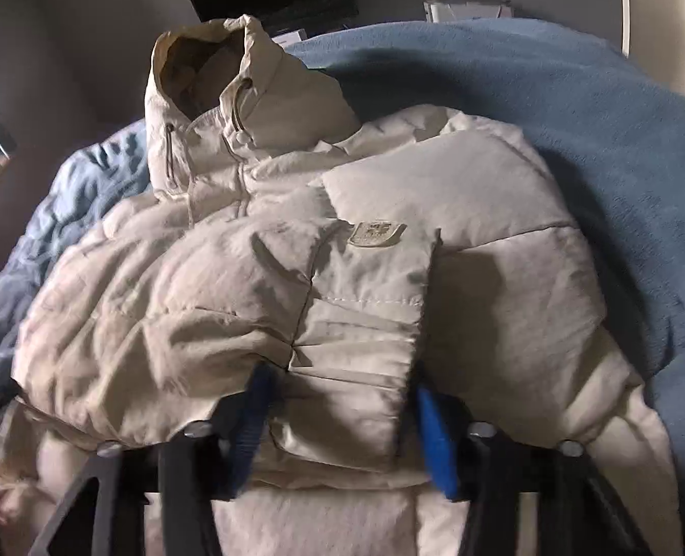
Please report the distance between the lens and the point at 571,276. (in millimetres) 124 mm
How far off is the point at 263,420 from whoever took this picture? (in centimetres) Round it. 9 cm
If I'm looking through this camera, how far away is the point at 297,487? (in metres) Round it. 0.12 m
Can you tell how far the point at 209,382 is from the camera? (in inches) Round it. 5 in
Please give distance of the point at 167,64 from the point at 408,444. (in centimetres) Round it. 49 cm
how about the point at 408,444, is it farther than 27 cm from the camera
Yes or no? no
